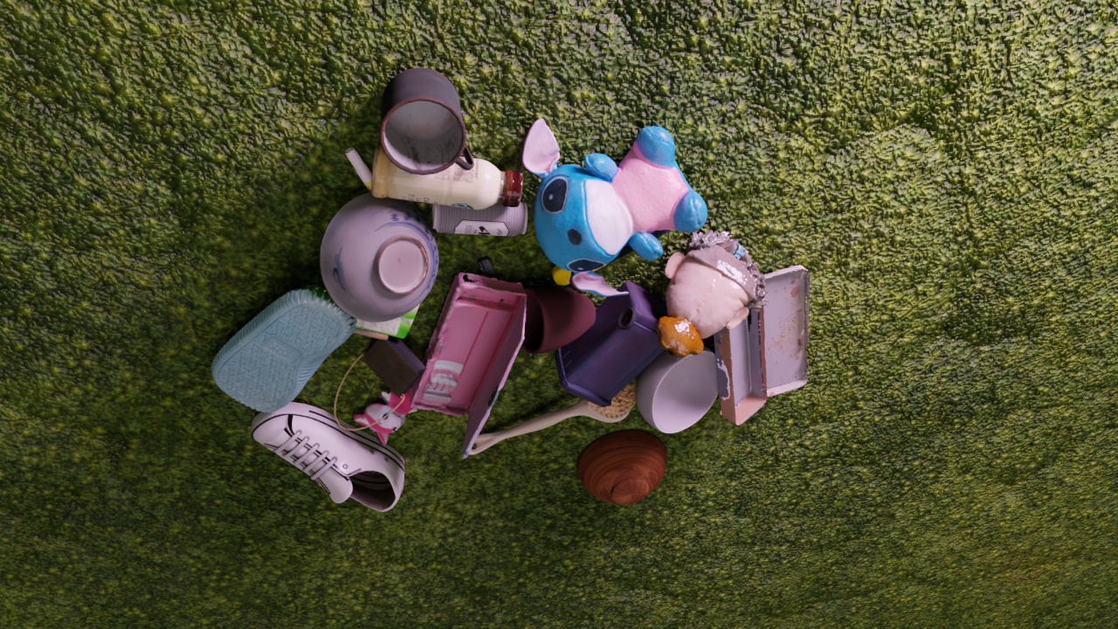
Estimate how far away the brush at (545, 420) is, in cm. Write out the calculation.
Edge pixels: (469, 455), (635, 399)
True size across the view ~ 25.7 cm
Size in the image = sqrt((635 - 469)**2 + (455 - 399)**2) = 175 px
Focal length ~ 800 px
Depth = focal length * true size / size in the image = 800 * 25.7 / 175 = 117.5 cm
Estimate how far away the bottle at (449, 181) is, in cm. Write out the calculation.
Edge pixels: (371, 170), (522, 190)
True size across the view ~ 16.6 cm
Size in the image = sqrt((522 - 371)**2 + (190 - 170)**2) = 152 px
Depth = focal length * true size / size in the image = 800 * 16.6 / 152 = 87.4 cm
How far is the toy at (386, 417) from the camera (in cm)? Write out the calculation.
Edge pixels: (408, 392), (374, 432)
True size across the view ~ 7.2 cm
Size in the image = sqrt((408 - 374)**2 + (432 - 392)**2) = 52 px
Depth = focal length * true size / size in the image = 800 * 7.2 / 52 = 110.8 cm
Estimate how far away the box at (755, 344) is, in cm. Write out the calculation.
Edge pixels: (801, 266), (737, 424)
True size across the view ~ 24.1 cm
Size in the image = sqrt((801 - 737)**2 + (424 - 266)**2) = 170 px
Depth = focal length * true size / size in the image = 800 * 24.1 / 170 = 113.4 cm
